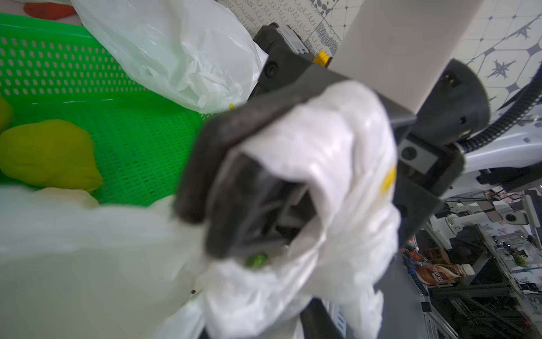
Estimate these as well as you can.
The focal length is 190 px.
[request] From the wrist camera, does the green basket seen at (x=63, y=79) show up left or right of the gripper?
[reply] left
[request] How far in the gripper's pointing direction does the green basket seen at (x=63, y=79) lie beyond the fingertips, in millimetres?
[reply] 219
